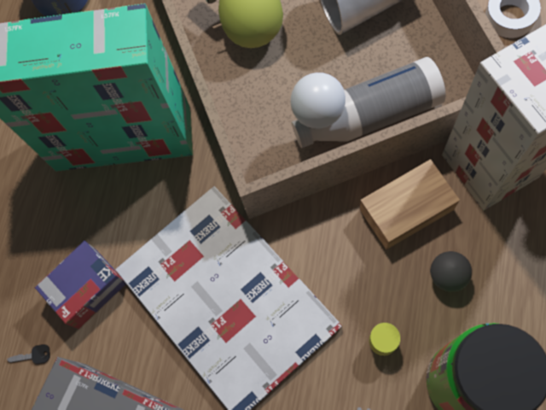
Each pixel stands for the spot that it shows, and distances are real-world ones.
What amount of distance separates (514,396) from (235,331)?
27.4 centimetres

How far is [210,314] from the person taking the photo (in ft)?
2.255

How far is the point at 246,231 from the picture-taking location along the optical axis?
712mm

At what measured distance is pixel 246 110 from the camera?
76.5 cm

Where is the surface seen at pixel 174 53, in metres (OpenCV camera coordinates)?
(-0.117, -0.180, 0.799)

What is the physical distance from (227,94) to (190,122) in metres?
0.054

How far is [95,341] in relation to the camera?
0.700m

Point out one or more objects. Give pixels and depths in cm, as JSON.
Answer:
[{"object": "jar", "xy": [490, 371], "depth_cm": 52.2}, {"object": "book", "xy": [228, 301], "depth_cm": 69.0}, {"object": "key", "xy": [35, 354], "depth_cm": 69.7}, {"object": "box", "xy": [80, 285], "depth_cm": 67.7}]

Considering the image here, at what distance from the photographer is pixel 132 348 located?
2.277ft

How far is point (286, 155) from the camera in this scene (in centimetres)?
74.4

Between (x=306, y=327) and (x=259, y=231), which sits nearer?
(x=306, y=327)

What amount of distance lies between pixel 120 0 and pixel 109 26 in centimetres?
27.5

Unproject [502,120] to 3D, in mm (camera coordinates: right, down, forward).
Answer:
(189, -70, 568)

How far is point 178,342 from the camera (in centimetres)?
68.1

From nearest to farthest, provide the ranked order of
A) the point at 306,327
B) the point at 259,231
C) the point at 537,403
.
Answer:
the point at 537,403
the point at 306,327
the point at 259,231

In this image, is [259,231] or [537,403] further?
[259,231]

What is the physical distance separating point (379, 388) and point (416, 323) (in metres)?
0.074

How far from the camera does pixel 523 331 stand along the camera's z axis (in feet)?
1.737
